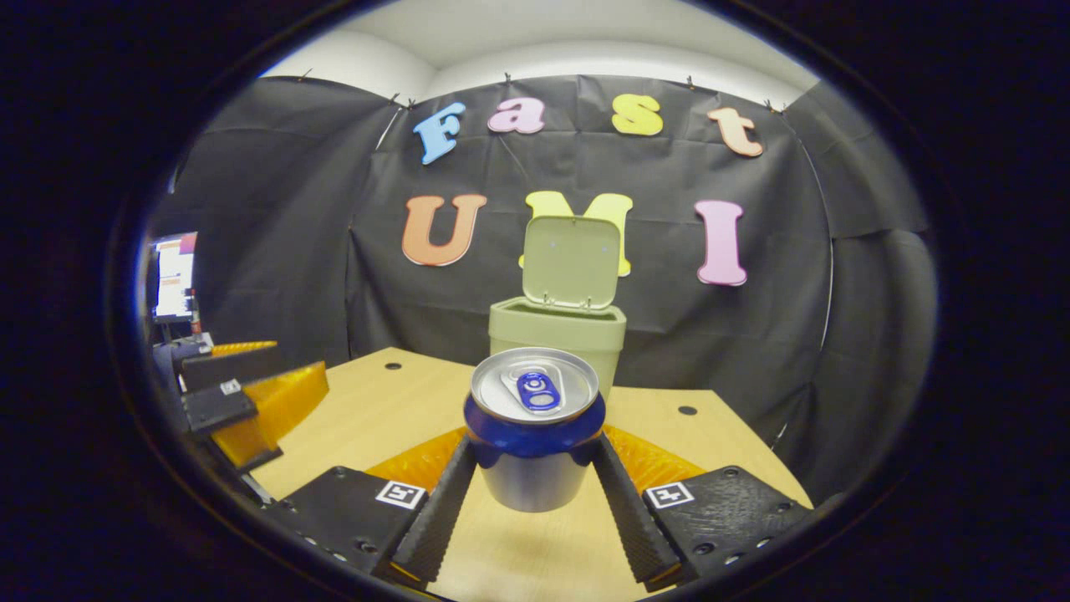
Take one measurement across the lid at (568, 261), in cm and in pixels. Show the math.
Actual size ≈ 18.8 cm
Edge pixels: (524, 258), (617, 265)
Apparent size = √((617 - 524)² + (265 - 258)²) = 93 px
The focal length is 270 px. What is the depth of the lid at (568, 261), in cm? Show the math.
Distance from the camera = focal length · actual size / apparent size = 270 · 18.8 / 93 = 54.6 cm
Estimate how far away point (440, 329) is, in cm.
88.0
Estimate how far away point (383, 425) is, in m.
0.428
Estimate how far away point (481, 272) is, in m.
0.854
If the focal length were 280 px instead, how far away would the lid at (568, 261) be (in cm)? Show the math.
Distance from the camera = focal length · actual size / apparent size = 280 · 18.8 / 93 = 56.6 cm
